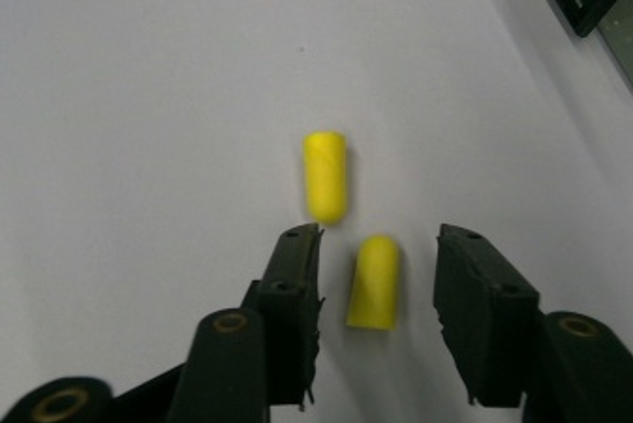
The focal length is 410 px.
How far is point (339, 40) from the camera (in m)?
0.131
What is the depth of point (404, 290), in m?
0.113
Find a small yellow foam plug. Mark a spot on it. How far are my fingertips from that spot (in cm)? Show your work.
Where the fingertips would meet: at (369, 249), depth ≈ 11.2 cm
Small yellow foam plug: at (372, 303), depth ≈ 10.2 cm
Forward = object depth − fingertip depth = 10.2 − 11.2 = -1.0 cm
Right of the fingertips ≈ 0.0 cm
Down from the fingertips ≈ 1.3 cm
Total distance = √(forward² + right² + down²) = √((-1.0)² + 0.0² + 1.3²) = 1.6 cm
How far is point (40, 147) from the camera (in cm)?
13.0
